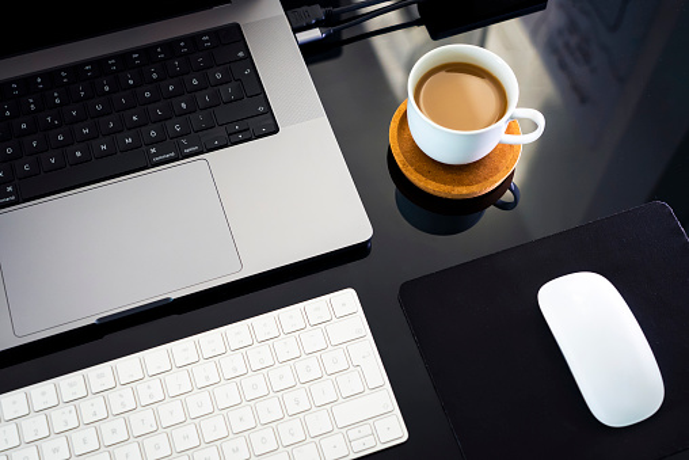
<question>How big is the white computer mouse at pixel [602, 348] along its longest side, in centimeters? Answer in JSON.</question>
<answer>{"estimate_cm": 10.9}</answer>
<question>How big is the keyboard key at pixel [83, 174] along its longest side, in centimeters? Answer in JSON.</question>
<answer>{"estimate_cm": 9.5}</answer>
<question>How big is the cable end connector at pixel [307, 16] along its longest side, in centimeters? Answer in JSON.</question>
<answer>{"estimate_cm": 3.5}</answer>
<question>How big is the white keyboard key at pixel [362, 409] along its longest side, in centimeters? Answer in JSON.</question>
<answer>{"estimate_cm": 4.1}</answer>
